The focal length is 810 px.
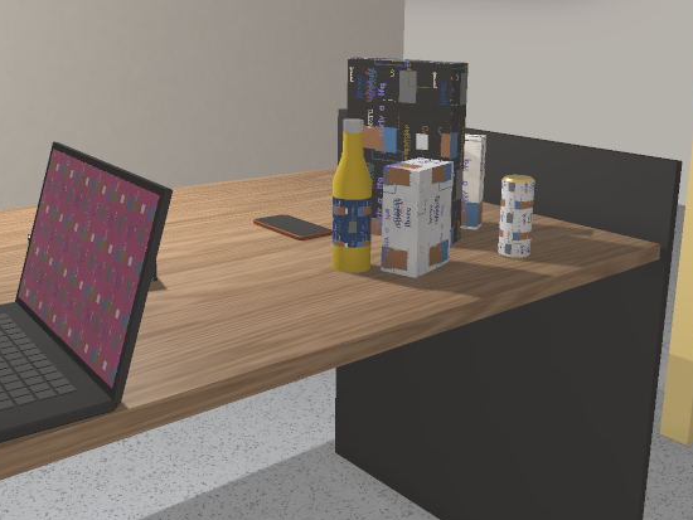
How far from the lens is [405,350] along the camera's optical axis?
2046mm

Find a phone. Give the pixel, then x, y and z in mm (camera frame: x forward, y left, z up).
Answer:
(292, 227), at (1476, 97, 60)

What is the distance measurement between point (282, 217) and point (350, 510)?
91.5cm

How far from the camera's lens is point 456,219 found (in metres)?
1.406

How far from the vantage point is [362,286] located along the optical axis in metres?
1.182

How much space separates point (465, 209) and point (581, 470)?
0.617m

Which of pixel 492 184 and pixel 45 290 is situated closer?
pixel 45 290

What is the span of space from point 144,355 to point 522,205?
0.650 metres

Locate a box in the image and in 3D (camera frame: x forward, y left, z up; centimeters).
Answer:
[416, 215], at (119.2, -10.4, 6.5)

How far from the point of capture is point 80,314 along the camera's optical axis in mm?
904

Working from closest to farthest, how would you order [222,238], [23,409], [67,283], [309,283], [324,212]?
1. [23,409]
2. [67,283]
3. [309,283]
4. [222,238]
5. [324,212]

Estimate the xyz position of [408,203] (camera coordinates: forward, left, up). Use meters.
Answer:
(1.195, -0.093, 0.084)

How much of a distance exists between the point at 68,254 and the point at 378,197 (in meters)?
0.621

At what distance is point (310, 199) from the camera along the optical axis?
1.738 metres

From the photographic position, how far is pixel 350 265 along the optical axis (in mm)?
1240

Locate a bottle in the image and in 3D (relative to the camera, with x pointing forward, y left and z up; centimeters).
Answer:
[352,204], at (121.3, -0.9, 8.3)

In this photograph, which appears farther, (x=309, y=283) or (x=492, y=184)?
(x=492, y=184)

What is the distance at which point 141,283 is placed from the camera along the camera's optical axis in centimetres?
79.6

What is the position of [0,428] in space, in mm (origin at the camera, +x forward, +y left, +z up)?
(758, 308, -150)

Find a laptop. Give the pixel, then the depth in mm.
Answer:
(51, 320), 969 mm

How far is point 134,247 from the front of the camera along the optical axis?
0.820 metres
